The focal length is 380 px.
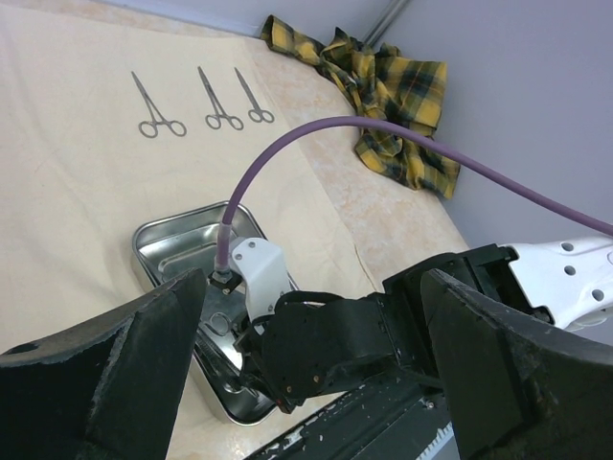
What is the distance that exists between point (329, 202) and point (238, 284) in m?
0.371

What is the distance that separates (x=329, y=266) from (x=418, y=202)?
13.87 inches

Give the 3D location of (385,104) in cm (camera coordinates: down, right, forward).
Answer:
(-28.9, 17.0, 85.8)

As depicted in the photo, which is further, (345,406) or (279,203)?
(279,203)

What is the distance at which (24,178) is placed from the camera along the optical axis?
39.9cm

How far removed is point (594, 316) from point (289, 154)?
0.511 m

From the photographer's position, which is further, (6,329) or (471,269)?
(6,329)

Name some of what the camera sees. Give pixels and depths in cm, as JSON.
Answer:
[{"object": "tray", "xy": [167, 245], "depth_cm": 45.2}]

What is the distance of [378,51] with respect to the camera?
0.952 metres

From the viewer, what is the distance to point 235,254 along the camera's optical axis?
1.027 feet

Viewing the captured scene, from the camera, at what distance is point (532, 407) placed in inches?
2.92

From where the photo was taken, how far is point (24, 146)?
417 mm

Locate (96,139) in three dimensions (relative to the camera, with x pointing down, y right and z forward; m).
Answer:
(-0.116, -0.273, 0.471)

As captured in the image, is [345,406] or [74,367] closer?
[74,367]

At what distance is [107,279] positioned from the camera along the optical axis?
0.394 m

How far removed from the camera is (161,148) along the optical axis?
0.520 meters

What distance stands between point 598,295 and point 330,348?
0.597ft

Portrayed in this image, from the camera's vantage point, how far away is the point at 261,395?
1.273ft
